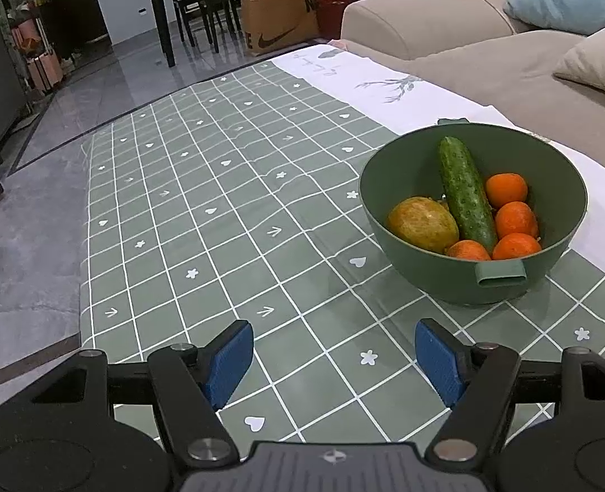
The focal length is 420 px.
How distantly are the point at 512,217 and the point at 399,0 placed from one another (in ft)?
2.676

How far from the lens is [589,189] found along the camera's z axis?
0.388 m

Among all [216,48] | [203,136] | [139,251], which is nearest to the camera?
[139,251]

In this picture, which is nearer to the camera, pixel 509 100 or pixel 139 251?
pixel 139 251

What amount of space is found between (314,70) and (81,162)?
4.920 ft

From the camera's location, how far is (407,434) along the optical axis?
25.9cm

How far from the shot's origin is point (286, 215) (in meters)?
0.461

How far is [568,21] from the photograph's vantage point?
748 mm

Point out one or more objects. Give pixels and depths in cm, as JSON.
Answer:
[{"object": "beige sofa", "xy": [584, 90], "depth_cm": 53.6}, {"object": "checked tablecloth", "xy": [220, 219], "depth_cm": 48.7}, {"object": "yellow-green round fruit", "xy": [423, 224], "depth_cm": 32.8}, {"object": "cucumber", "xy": [466, 193], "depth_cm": 35.1}, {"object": "green bowl", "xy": [472, 157], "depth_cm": 39.5}]

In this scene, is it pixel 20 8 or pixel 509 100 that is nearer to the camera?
pixel 509 100

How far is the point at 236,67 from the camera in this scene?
2349 mm

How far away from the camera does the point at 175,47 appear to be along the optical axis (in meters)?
3.214

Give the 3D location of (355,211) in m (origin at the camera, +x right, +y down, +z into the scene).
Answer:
(0.057, -0.036, 0.444)

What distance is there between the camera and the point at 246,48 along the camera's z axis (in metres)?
2.607

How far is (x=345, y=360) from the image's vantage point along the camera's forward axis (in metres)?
0.315

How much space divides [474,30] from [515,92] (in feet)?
1.243

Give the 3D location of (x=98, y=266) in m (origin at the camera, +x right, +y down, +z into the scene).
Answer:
(-0.250, 0.027, 0.471)

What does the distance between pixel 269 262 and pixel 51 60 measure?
437.5 cm
